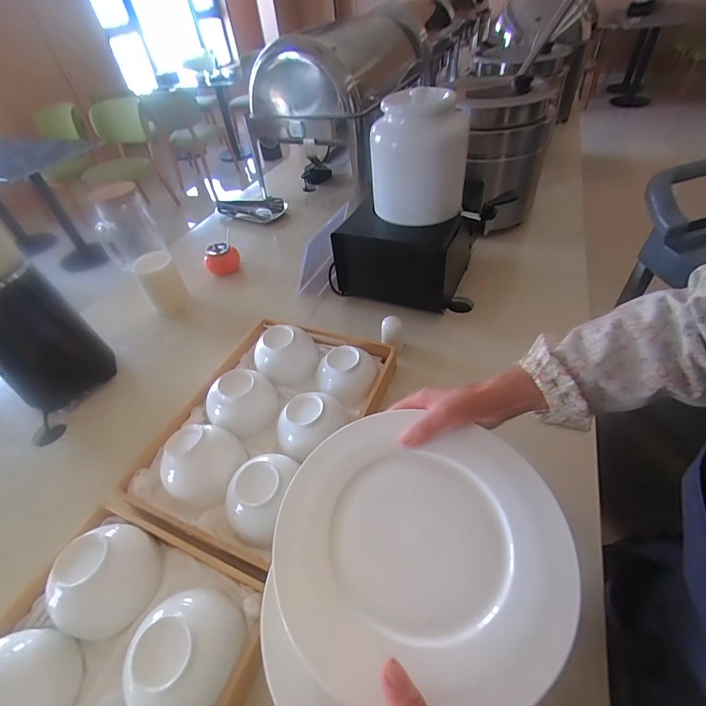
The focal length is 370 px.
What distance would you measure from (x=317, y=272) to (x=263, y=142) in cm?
62.8

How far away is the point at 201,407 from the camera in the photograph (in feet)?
2.135

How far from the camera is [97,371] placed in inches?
29.81

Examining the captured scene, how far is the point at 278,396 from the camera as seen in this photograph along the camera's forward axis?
0.680 metres

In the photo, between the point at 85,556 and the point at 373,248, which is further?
the point at 373,248

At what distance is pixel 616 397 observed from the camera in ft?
1.215

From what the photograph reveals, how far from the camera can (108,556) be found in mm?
443

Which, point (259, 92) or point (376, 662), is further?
point (259, 92)

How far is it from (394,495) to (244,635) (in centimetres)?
23.6

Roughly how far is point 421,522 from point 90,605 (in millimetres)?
382

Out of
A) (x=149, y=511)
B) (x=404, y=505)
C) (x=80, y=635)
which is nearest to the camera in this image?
(x=404, y=505)

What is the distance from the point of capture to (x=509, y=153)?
3.225ft

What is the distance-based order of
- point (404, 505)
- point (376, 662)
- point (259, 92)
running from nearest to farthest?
point (376, 662)
point (404, 505)
point (259, 92)

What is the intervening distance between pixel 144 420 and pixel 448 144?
0.784m

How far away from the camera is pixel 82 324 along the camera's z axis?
2.446ft

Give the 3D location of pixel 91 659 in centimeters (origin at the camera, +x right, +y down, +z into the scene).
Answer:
(-30.0, 35.2, 43.0)

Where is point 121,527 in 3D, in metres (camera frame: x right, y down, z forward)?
(-0.298, 0.225, 0.483)

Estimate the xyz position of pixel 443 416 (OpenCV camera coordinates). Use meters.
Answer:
(0.092, 0.065, 0.381)

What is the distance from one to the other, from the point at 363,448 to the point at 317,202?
1.293m

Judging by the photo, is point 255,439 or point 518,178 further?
point 518,178

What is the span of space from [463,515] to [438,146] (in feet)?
1.961

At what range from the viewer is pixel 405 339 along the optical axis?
74.0 centimetres

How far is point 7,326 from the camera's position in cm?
62.5
